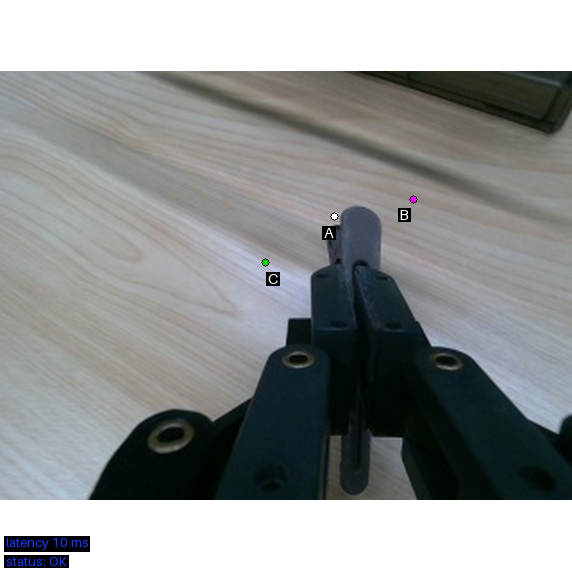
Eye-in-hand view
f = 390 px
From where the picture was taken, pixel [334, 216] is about 6.4 inches away.
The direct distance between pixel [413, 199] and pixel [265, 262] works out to 2.8 inches.
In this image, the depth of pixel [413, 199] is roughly 6.5 inches.
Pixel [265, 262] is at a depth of 6.1 inches.
